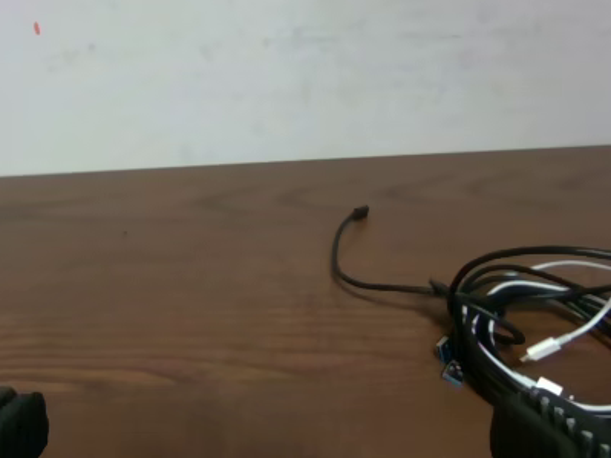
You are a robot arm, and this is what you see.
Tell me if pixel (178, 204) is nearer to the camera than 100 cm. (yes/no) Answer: yes
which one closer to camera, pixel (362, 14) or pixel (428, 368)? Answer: pixel (428, 368)
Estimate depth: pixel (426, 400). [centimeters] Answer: roughly 30.5 cm
